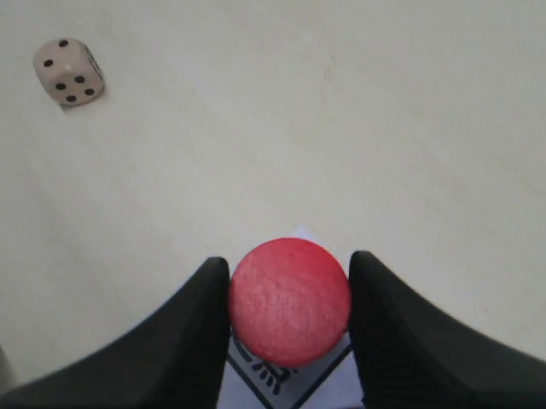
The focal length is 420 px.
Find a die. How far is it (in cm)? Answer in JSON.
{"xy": [69, 71], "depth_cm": 24.8}
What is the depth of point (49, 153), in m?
0.254
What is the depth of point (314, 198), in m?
0.227
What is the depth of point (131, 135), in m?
0.255
